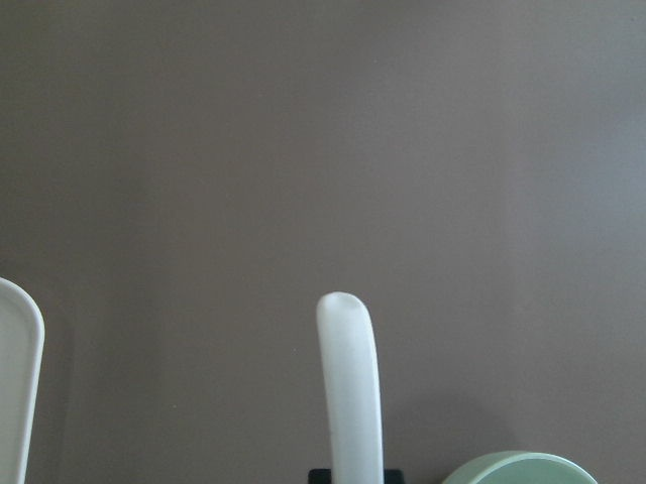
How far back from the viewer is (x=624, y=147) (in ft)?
1.307

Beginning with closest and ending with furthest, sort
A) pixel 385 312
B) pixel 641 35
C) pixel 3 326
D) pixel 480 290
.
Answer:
pixel 3 326 → pixel 385 312 → pixel 480 290 → pixel 641 35

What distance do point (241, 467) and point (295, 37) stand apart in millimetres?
288

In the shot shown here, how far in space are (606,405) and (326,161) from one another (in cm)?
28.5

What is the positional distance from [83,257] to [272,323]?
12.0 cm

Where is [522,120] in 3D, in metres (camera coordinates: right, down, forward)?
(0.158, -0.099, 0.374)

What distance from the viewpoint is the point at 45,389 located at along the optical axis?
0.864ft

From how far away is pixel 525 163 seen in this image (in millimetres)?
370

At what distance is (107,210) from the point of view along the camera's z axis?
285mm

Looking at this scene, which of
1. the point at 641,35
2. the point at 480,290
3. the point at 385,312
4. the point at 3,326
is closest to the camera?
the point at 3,326

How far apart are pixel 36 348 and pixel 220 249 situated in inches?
4.56

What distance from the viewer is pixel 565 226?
372 millimetres

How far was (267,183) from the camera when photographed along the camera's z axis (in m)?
0.314

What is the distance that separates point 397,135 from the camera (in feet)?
1.126

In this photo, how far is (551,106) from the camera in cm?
38.3

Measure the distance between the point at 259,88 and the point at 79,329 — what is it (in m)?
0.191

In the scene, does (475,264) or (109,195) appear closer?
(109,195)

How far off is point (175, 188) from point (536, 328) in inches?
10.95

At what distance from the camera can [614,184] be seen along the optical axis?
390 mm

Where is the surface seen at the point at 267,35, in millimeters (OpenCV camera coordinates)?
(-39, -146, 327)

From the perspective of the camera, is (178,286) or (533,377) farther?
(533,377)

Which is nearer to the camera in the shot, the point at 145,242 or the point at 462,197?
the point at 145,242

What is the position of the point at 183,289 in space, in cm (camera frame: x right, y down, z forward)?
(-8.7, 2.8, 29.1)
